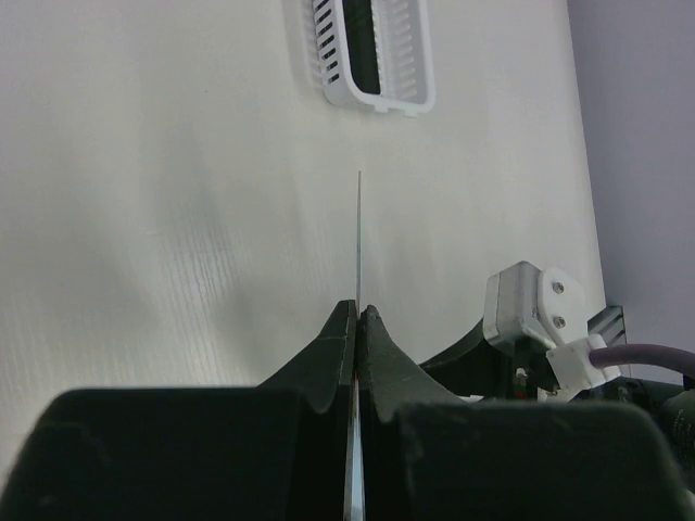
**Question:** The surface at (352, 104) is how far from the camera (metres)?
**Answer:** Maybe 0.338 m.

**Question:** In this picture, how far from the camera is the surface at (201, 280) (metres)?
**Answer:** 0.268 m from the camera.

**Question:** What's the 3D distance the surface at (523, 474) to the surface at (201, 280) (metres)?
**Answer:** The distance is about 0.262 m.

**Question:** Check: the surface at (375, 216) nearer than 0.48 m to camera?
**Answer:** yes

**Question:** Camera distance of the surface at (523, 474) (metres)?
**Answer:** The depth is 0.030 m.

